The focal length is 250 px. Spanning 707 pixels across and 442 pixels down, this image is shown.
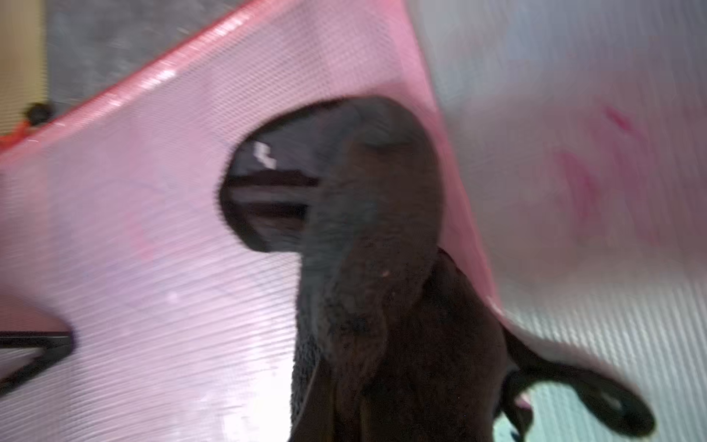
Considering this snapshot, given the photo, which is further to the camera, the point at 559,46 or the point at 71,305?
the point at 71,305

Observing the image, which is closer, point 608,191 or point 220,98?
point 608,191

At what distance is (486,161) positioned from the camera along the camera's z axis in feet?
0.401

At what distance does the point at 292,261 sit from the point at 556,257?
13.6 cm

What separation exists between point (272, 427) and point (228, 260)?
0.331 ft

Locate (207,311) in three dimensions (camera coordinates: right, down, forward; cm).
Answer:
(-9.2, 5.5, 16.0)

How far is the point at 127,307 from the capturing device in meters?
0.174

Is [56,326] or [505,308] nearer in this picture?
[505,308]

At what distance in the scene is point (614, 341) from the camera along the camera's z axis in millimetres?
114

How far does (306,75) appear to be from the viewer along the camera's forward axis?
0.140 meters

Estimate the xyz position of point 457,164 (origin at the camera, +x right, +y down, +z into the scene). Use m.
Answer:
(0.055, -0.026, 0.125)

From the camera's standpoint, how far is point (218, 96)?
0.503ft

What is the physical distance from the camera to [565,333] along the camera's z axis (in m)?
0.118

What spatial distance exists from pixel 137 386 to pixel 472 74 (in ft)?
0.923

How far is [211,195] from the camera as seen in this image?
0.511ft

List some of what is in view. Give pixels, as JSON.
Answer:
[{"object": "dark grey cloth", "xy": [363, 230]}]

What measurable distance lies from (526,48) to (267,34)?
0.137 metres

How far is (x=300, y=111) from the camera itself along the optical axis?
14.0cm
